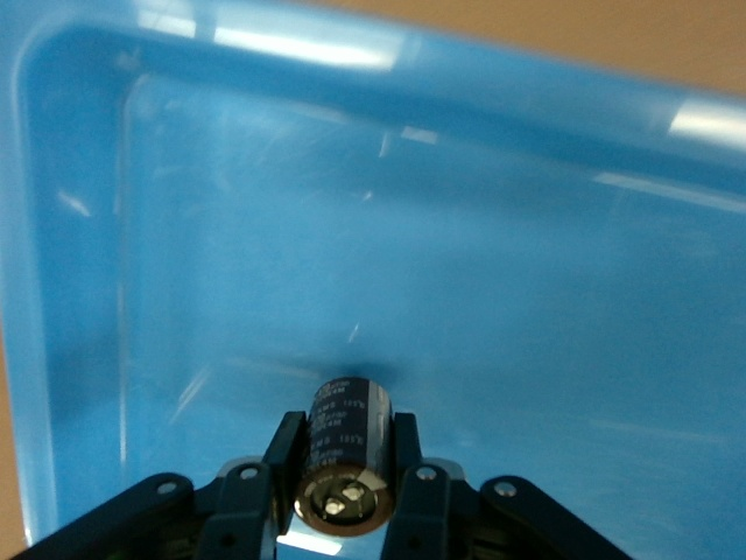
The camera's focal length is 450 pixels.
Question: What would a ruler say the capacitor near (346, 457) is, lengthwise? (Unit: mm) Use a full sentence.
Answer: In the real world, the longest dimension of the capacitor near (346, 457) is about 49 millimetres.

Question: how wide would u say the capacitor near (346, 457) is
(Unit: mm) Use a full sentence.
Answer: The true width of the capacitor near (346, 457) is 25 millimetres.

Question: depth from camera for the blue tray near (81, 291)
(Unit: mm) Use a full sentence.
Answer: The depth of the blue tray near (81, 291) is 151 millimetres.

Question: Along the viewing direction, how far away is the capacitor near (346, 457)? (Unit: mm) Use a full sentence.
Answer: The camera sees the capacitor near (346, 457) at a depth of 125 millimetres.

